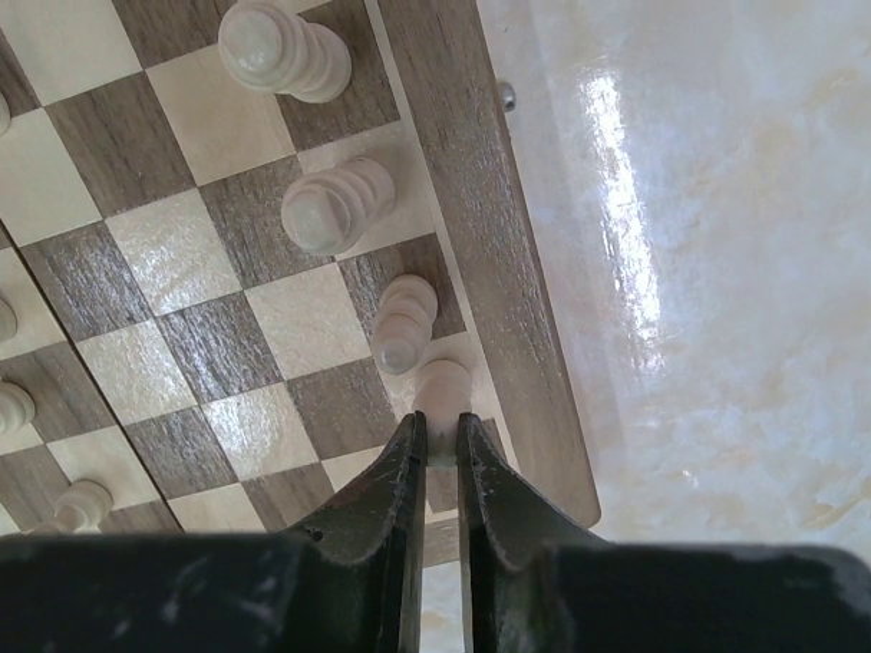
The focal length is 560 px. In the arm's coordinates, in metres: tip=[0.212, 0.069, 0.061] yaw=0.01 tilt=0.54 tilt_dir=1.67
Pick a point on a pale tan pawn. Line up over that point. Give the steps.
Pale tan pawn: pixel (83, 503)
Where the gripper would land: (447, 408)
Offset right in the image ≈ -0.121 m
Offset up in the image ≈ -0.043 m
Image right, in the arm's axes = (cos(yaw), sin(yaw)) = (cos(0.01), sin(0.01)) = (1.000, 0.010)
Image up, in the arm's axes = (-sin(yaw), cos(yaw)) = (-0.010, 1.000)
Move = offset right × image right + offset up × image up = -0.121 × (1.000, 0.010) + (-0.043) × (-0.010, 1.000) = (-0.121, -0.044) m
Goal = tip + move = (0.212, 0.069) + (-0.121, -0.044) = (0.091, 0.025) m
Length of the move = √((-0.121)² + (-0.044)²) = 0.129 m
Already lined up (within 0.02 m)? 0.129 ≥ 0.02, so no
